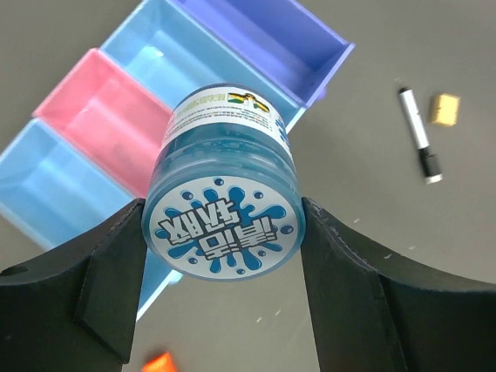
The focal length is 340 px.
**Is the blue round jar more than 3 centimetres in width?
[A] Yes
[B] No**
A

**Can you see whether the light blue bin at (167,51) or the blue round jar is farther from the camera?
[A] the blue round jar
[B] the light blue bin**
B

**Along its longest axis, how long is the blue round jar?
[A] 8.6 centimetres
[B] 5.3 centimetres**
A

